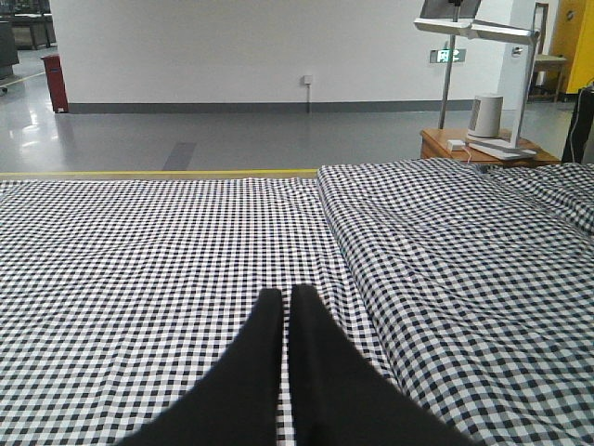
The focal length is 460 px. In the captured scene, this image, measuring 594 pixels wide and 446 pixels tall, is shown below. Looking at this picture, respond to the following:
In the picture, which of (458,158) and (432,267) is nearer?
(432,267)

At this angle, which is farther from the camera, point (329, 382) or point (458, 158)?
point (458, 158)

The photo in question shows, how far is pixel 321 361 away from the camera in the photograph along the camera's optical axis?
82 mm

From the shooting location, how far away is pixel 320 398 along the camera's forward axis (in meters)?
0.071

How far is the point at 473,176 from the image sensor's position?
4.200ft

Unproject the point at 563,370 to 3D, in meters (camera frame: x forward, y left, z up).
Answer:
(0.623, -0.375, -0.223)

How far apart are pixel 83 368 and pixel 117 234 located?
0.462 meters

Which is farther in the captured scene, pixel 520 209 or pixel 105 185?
pixel 105 185

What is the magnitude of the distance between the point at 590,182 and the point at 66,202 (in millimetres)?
1500

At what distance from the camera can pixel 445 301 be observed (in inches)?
30.59

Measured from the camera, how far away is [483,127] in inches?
75.26

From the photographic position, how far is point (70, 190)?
55.15 inches

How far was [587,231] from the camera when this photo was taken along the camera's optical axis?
105.2cm

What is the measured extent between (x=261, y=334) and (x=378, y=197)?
3.815ft

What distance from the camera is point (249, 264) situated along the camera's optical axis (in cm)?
101.8

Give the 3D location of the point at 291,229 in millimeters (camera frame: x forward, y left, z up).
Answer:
(1174, -17, -64)

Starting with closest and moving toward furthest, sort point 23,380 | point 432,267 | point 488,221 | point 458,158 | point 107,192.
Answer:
point 23,380 → point 432,267 → point 488,221 → point 107,192 → point 458,158

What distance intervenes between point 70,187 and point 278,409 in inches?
41.91

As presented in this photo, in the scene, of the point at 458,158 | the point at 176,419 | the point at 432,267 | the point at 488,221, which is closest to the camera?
the point at 176,419

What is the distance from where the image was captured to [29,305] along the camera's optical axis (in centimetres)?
88.0

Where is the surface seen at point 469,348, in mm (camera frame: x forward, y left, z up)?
(666, -265, -208)

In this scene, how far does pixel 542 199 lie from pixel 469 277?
0.534 meters

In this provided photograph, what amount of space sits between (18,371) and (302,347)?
0.786 metres
